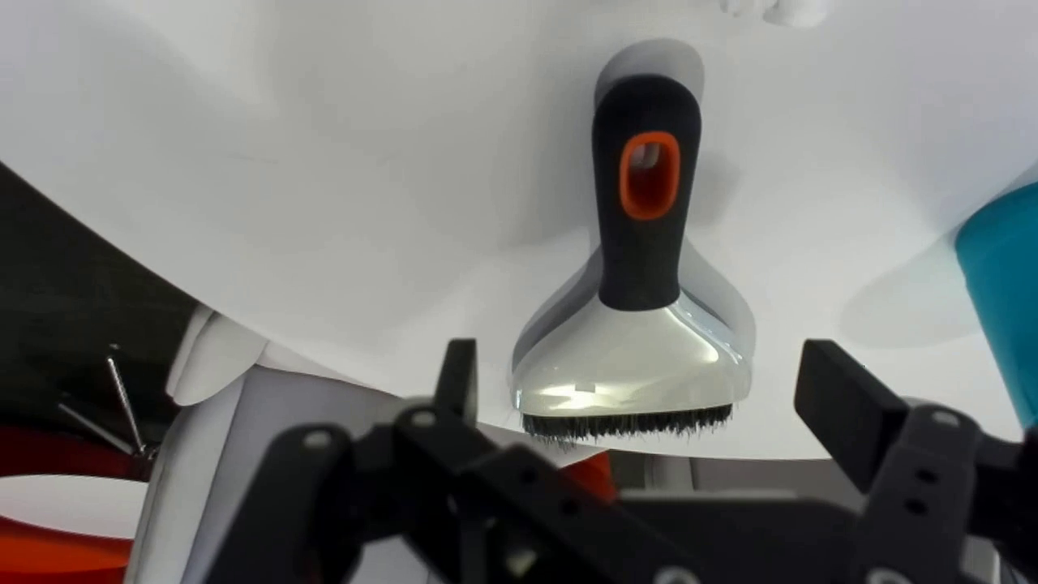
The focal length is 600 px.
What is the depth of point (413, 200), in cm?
25.4
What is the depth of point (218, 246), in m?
0.27
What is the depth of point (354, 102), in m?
0.21
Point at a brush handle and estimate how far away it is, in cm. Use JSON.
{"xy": [646, 124], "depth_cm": 19.5}
